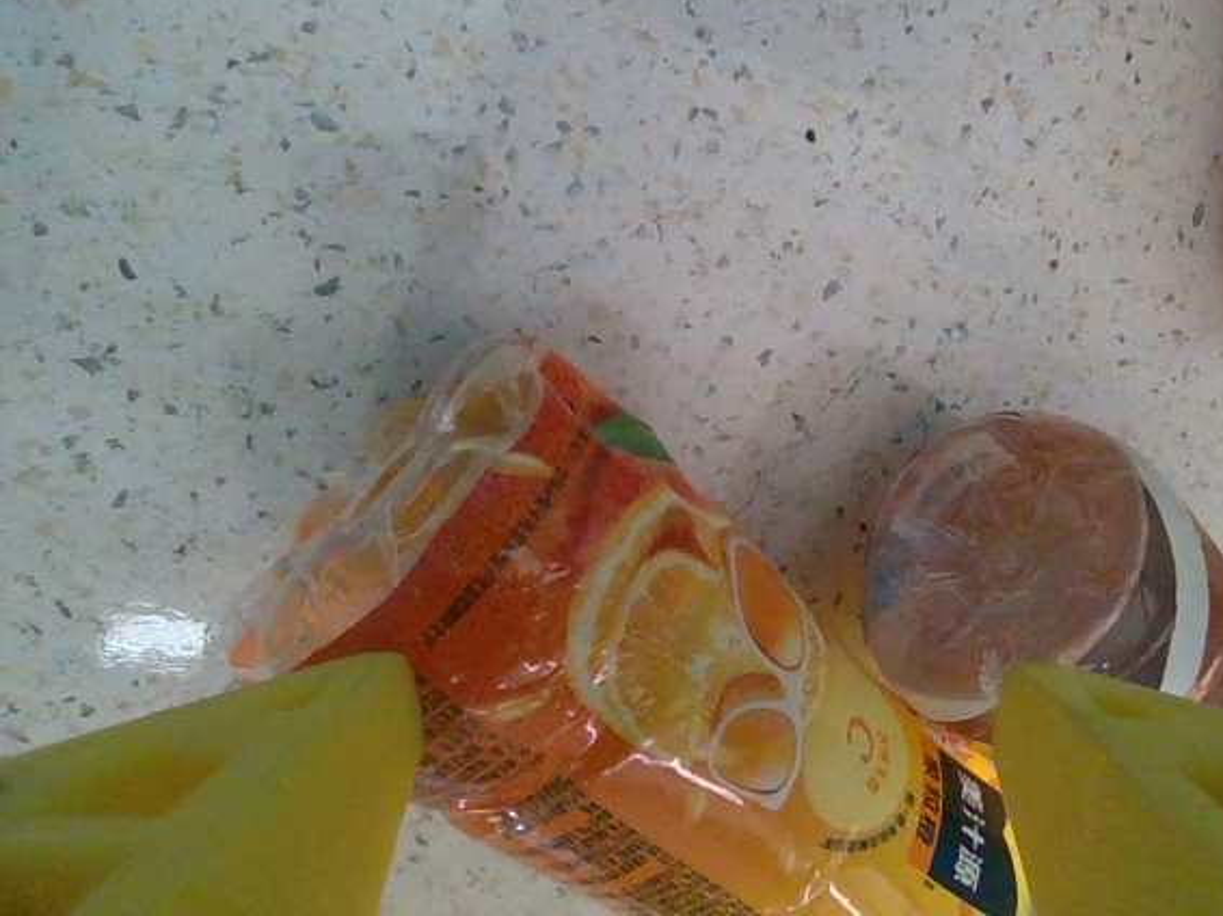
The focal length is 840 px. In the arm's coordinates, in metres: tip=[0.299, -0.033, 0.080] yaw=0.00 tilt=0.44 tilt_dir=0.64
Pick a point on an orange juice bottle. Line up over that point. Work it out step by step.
Orange juice bottle: pixel (644, 722)
Where the gripper would land: (667, 651)
Offset right in the image ≈ -0.004 m
Offset up in the image ≈ -0.008 m
Image right, in the arm's axes = (cos(yaw), sin(yaw)) = (cos(0.00), sin(0.00)) = (1.000, 0.000)
Image up, in the arm's axes = (-sin(yaw), cos(yaw)) = (0.000, 1.000)
Move = offset right × image right + offset up × image up = -0.004 × (1.000, 0.000) + (-0.008) × (0.000, 1.000) = (-0.004, -0.008) m
Target = tip + move = (0.299, -0.033) + (-0.004, -0.008) = (0.295, -0.041) m
Length of the move = √((-0.004)² + (-0.008)²) = 0.009 m
Lined up before moving (within 0.02 m)? 0.009 < 0.02, so yes
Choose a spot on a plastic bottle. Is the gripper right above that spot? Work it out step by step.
Plastic bottle: pixel (1029, 543)
Where the gripper would land: (667, 651)
Offset right in the image ≈ 0.068 m
Offset up in the image ≈ -0.001 m
Image right, in the arm's axes = (cos(yaw), sin(yaw)) = (cos(0.00), sin(0.00)) = (1.000, 0.000)
Image up, in the arm's axes = (-sin(yaw), cos(yaw)) = (0.000, 1.000)
Move = offset right × image right + offset up × image up = 0.068 × (1.000, 0.000) + (-0.001) × (0.000, 1.000) = (0.068, -0.001) m
Target = tip + move = (0.299, -0.033) + (0.068, -0.001) = (0.367, -0.034) m
Length of the move = √(0.068² + (-0.001)²) = 0.068 m
Lined up (within 0.02 m)? 0.068 ≥ 0.02, so no
